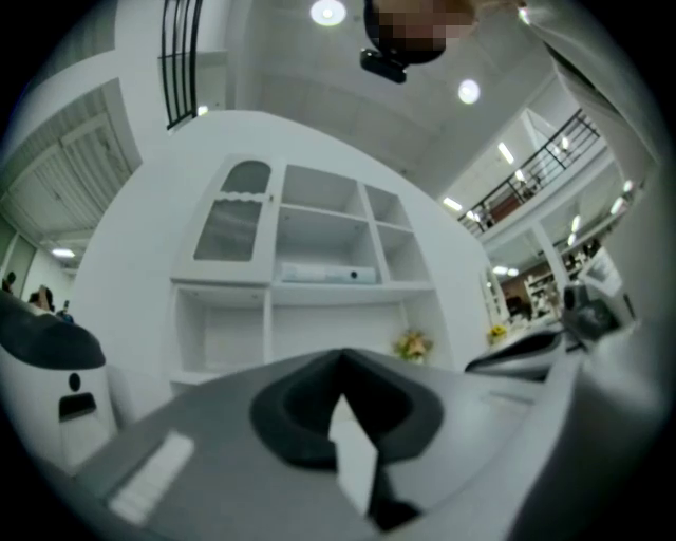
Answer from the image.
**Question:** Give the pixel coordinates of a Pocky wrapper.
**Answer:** no Pocky wrapper visible

